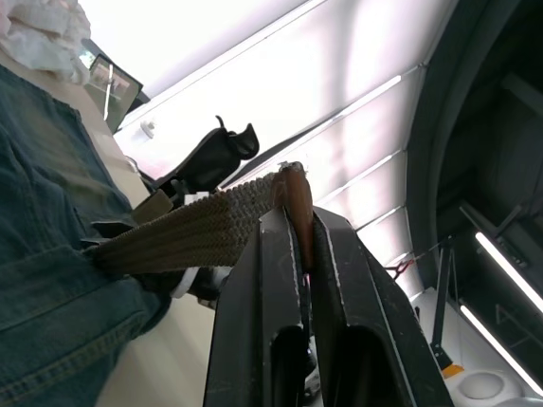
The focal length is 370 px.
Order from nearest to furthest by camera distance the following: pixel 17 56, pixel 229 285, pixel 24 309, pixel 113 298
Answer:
pixel 229 285 < pixel 24 309 < pixel 113 298 < pixel 17 56

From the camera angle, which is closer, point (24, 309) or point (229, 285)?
point (229, 285)

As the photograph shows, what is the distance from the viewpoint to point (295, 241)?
78 mm

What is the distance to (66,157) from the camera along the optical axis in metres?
0.494

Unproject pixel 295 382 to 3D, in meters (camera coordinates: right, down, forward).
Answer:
(0.004, 0.031, 0.064)

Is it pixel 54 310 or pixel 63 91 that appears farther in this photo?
pixel 63 91

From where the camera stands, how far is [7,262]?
0.885 feet

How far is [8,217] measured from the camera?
0.302 m

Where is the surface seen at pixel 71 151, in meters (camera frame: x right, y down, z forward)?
(-0.281, -0.073, 0.518)

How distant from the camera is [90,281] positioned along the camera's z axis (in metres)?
0.329

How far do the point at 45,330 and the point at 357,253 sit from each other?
0.256 metres

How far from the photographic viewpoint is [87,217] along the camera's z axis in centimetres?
44.0

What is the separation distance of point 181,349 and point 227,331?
0.456m

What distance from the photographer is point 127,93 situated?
1.180 metres

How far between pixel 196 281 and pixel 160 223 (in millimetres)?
176

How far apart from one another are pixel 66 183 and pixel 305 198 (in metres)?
0.431

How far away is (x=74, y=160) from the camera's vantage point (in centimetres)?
51.1

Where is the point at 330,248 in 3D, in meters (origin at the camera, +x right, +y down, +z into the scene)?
(0.012, 0.009, 0.075)

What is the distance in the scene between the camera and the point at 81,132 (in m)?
0.594

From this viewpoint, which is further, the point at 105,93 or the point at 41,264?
the point at 105,93

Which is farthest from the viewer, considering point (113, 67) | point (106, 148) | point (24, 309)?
point (113, 67)

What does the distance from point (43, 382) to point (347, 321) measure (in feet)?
0.769

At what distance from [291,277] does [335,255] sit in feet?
0.036
